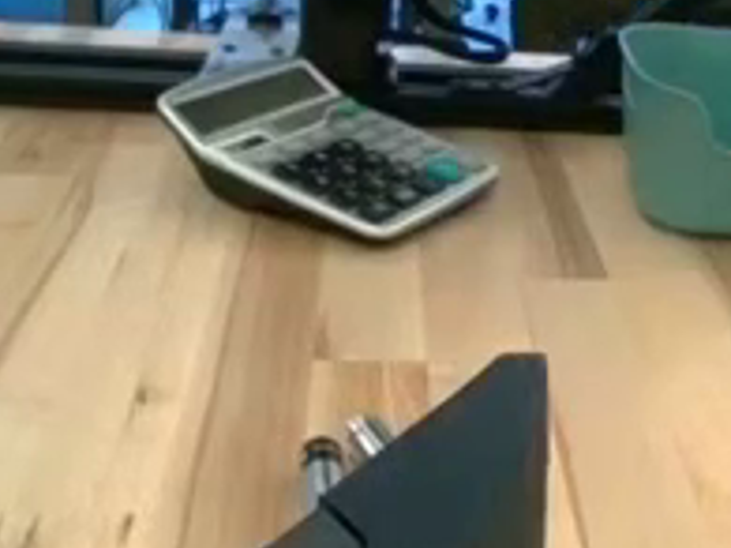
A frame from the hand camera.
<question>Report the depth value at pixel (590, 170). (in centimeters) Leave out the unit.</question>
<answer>67.9</answer>
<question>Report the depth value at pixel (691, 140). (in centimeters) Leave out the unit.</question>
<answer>58.6</answer>
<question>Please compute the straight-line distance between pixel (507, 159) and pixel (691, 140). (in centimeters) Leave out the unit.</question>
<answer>13.5</answer>
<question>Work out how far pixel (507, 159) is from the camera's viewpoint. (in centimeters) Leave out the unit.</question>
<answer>69.5</answer>
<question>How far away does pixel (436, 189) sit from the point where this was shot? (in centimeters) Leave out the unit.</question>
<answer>62.3</answer>
